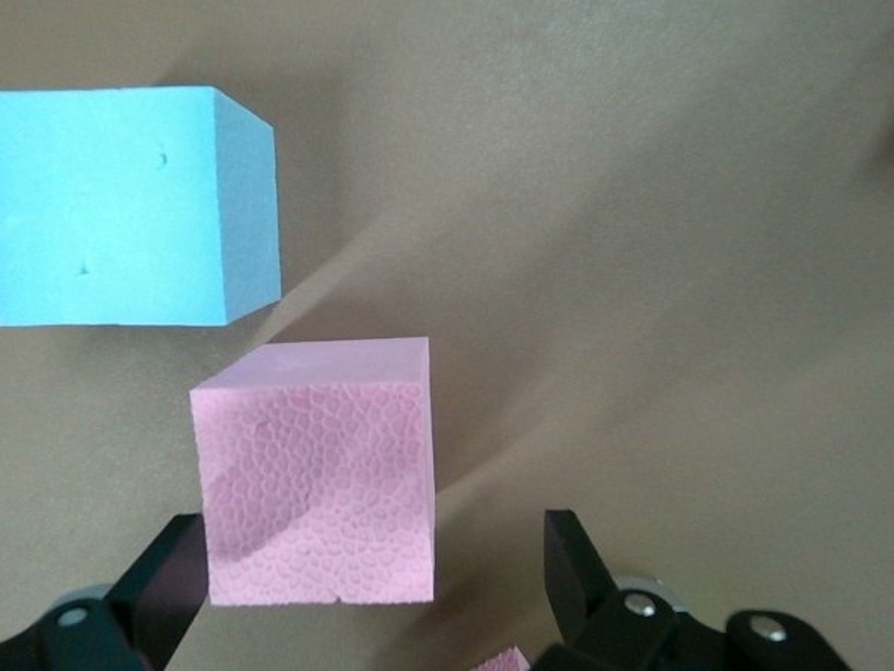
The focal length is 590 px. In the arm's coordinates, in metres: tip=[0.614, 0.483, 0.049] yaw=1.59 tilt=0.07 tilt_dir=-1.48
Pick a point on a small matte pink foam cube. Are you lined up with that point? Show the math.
Small matte pink foam cube: pixel (314, 429)
Spot straight below the gripper: (375, 523)
Error right in the picture ≈ -0.013 m
Error up in the picture ≈ 0.032 m
Picture right, in the arm's axes = (cos(yaw), sin(yaw)) = (cos(1.59), sin(1.59)) = (-0.019, 1.000)
Picture up, in the arm's axes = (-sin(yaw), cos(yaw)) = (-1.000, -0.019)
Move = error right × picture right + error up × picture up = -0.013 × (-0.019, 1.000) + 0.032 × (-1.000, -0.019) = (-0.032, -0.014) m
Goal = tip + move = (0.614, 0.483) + (-0.032, -0.014) = (0.582, 0.469) m
Distance to move = √((-0.032)² + (-0.014)²) = 0.035 m
Lined up (within 0.02 m)? 0.035 ≥ 0.02, so no
